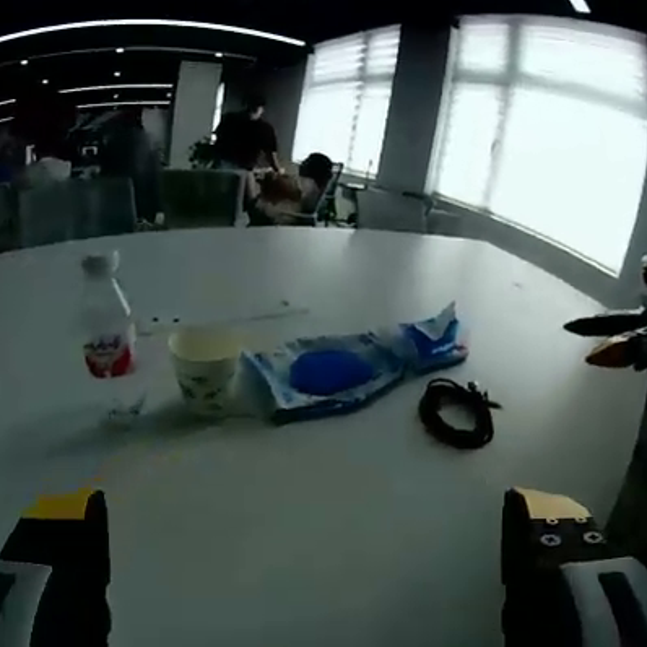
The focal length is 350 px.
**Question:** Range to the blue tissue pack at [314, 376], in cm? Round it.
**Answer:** I'd estimate 42 cm.

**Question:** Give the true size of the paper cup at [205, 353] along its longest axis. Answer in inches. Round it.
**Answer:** I'd say 4 in.

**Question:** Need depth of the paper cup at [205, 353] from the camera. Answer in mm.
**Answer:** It's about 325 mm away.

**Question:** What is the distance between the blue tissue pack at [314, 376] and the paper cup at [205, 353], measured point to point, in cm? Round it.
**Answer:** About 14 cm.

